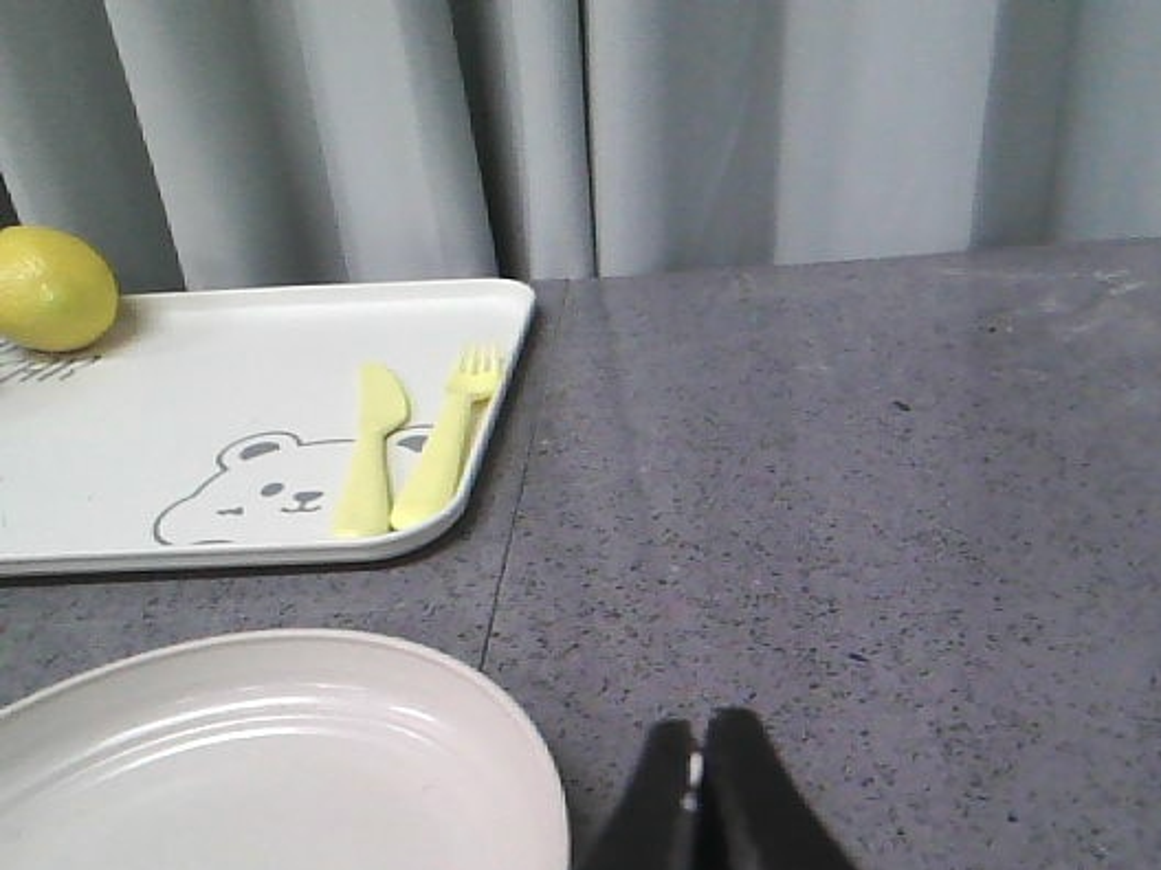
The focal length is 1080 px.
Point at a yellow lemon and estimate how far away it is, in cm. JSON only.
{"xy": [56, 280], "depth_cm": 55.6}
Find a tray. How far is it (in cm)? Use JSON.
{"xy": [148, 444], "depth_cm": 49.6}
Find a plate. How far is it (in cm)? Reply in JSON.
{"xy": [275, 835], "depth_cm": 30.1}
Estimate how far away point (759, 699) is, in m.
0.338
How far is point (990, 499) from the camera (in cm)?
42.5
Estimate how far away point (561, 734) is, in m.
0.331
